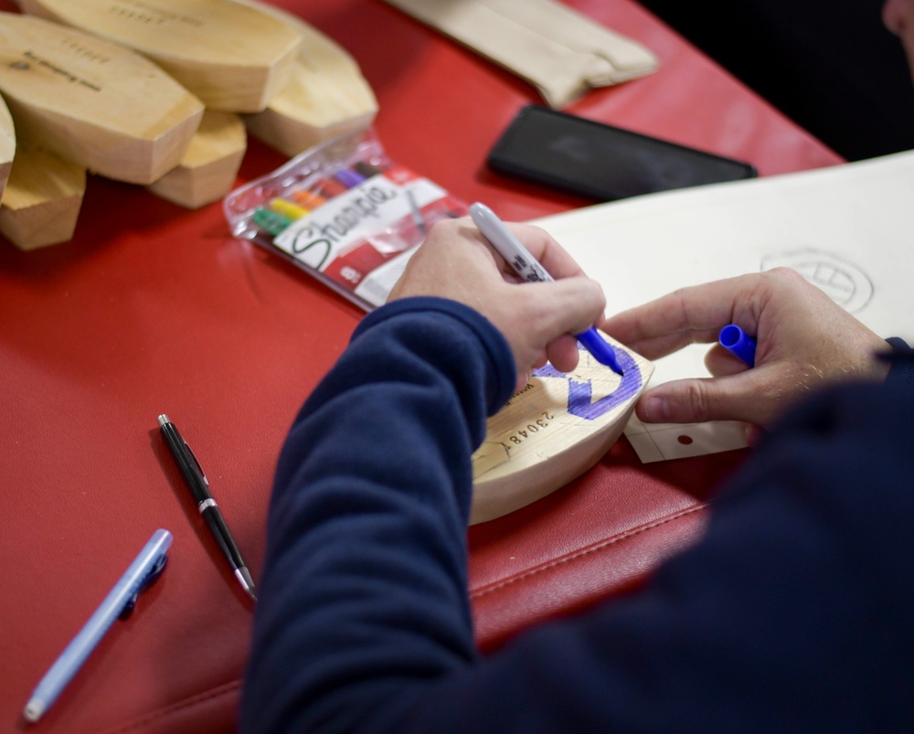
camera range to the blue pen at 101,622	53.0 cm.
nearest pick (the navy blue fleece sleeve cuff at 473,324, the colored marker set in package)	The navy blue fleece sleeve cuff.
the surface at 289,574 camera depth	47.6 cm.
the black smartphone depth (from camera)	79.8 cm.
